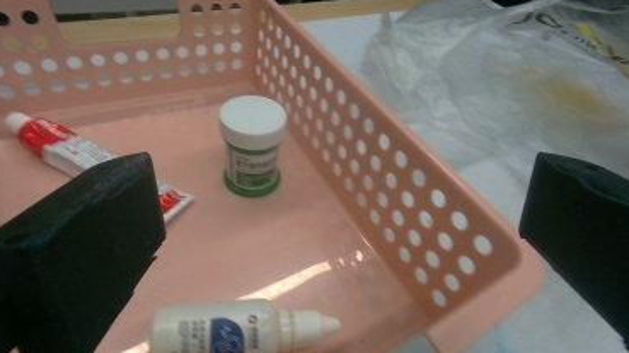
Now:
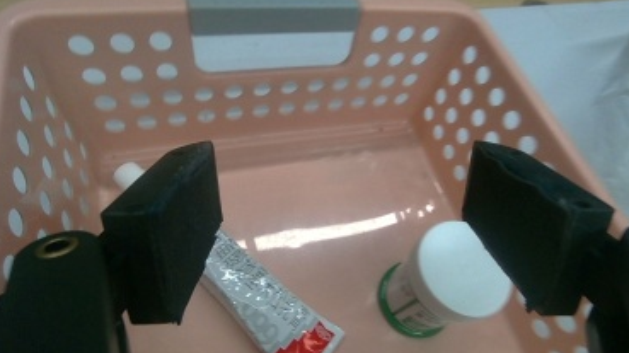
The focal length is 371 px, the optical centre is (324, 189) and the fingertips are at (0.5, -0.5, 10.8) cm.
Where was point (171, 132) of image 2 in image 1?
[54, 98]
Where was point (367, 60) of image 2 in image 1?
[196, 31]
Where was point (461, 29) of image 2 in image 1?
[254, 2]
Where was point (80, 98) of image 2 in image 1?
out of view
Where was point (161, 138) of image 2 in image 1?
[47, 104]
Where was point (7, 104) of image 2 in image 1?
out of view
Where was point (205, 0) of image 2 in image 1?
out of view
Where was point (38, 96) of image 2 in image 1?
out of view
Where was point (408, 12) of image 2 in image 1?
out of view
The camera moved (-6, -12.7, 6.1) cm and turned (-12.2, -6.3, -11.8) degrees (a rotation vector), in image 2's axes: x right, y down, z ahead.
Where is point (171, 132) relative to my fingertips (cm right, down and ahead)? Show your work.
Same point in image 1: (54, 98)
Lens distortion: small
Corrected for the turn = (54, 98) rotated by (12.2, 6.3, 11.8) degrees = (123, -34)
Parallax in y = -34 - 132 = -166 px
Pixels from centre = -34 - 189 = -223 px
Depth = (focal length * move down - pixels from centre * move ahead) / parallax = (371 * (-12.7) - (-223) * 6.1) / (-166) = (-4711.7 - (-1360.3)) / (-166) = -3351.4 / (-166) = 20.2 cm
Right of the camera = (x - centre x) * depth / focal length = (171 - 324) * 20.2 / 371 = -8.3 cm
Down from the camera = (y - centre y) * depth / focal length = (132 - 189) * 20.2 / 371 = -3.1 cm
From the fingertips = (right, down, depth) - fingertips = (-8.3, -3.1, 20.2) - (0.5, -0.5, 10.8) = (-8.8, -2.6, 9.4) cm
Between the fingers? no
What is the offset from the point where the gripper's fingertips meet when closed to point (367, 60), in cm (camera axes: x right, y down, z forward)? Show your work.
Same point in image 1: (196, 31)
Lens distortion: small
Corrected for the turn = (196, 31) rotated by (12.2, 6.3, 11.8) degrees = (273, -89)
Parallax in y = -89 - 60 = -149 px
Pixels from centre = -89 - 189 = -278 px
Depth = (focal length * move down - pixels from centre * move ahead) / parallax = (371 * (-12.7) - (-278) * 6.1) / (-149) = (-4711.7 - (-1695.8)) / (-149) = -3015.9 / (-149) = 20.2 cm
Right of the camera = (x - centre x) * depth / focal length = (367 - 324) * 20.2 / 371 = 2.3 cm
Down from the camera = (y - centre y) * depth / focal length = (60 - 189) * 20.2 / 371 = -7.0 cm
From the fingertips = (right, down, depth) - fingertips = (2.3, -7.0, 20.2) - (0.5, -0.5, 10.8) = (1.8, -6.5, 9.4) cm
Between the fingers? no
